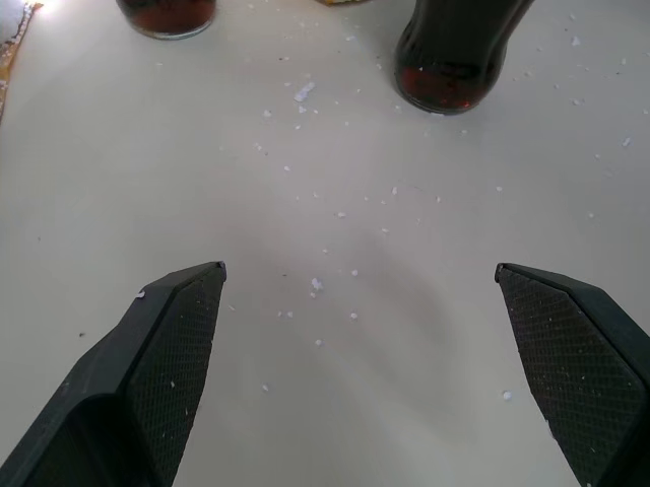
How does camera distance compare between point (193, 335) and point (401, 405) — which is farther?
point (401, 405)

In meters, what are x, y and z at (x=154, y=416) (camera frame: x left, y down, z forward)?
(0.027, 0.027, 0.064)

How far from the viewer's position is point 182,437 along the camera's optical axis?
0.073 m

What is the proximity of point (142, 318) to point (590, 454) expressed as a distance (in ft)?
0.261

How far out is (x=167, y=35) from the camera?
0.233 meters

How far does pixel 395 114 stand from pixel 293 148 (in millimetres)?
60

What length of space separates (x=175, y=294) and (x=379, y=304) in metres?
0.103

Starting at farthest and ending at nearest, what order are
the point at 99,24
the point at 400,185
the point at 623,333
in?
1. the point at 99,24
2. the point at 400,185
3. the point at 623,333

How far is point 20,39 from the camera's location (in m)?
0.226

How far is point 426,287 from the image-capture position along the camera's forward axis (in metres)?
0.168

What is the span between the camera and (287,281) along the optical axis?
166mm

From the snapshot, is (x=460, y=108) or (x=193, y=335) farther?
(x=460, y=108)

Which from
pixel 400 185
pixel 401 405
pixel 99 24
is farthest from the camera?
pixel 99 24

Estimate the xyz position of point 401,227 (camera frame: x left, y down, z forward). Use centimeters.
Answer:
(-3.5, -0.8, 18.2)

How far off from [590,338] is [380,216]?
4.80 inches

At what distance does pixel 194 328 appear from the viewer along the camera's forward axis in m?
0.081

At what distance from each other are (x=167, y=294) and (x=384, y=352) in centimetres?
10.1

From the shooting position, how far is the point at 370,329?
0.159 m

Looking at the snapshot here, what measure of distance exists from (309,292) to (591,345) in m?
0.110

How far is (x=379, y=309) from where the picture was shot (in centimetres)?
16.3

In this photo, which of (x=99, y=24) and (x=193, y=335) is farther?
(x=99, y=24)

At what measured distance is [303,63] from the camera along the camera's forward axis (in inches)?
8.96

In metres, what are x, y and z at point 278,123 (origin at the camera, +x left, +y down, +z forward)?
(0.023, -0.063, 0.206)
